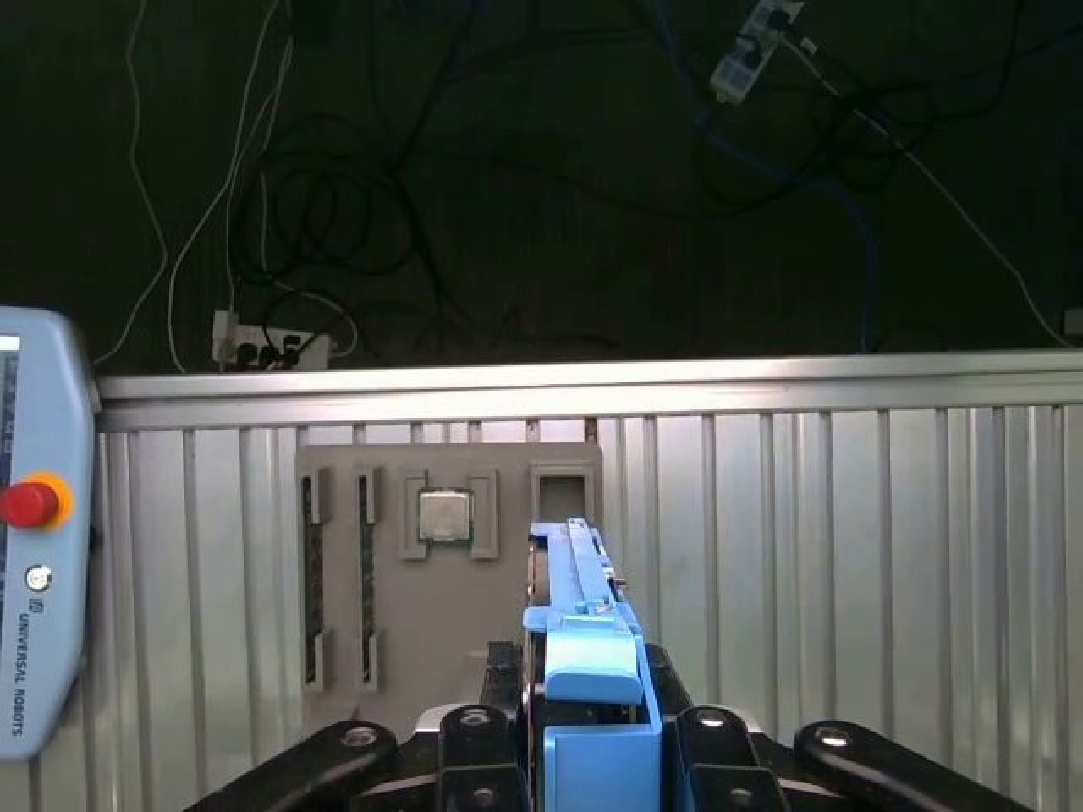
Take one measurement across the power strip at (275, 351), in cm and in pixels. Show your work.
Physical size ≈ 22.6 cm
Endpoints: (211, 336), (328, 364)
Size in the image = sqrt((328 - 211)^2 + (364 - 336)^2) = 120 px
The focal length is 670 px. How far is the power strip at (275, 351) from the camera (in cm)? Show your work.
Distance from the camera = focal length * physical size / size in the image = 670 * 22.6 / 120 = 126.2 cm
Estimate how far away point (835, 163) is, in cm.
127.4
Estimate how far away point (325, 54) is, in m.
1.283
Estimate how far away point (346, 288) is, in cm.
129.1
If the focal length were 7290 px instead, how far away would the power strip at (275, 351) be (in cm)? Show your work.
Distance from the camera = focal length * physical size / size in the image = 7290 * 22.6 / 120 = 1373.0 cm
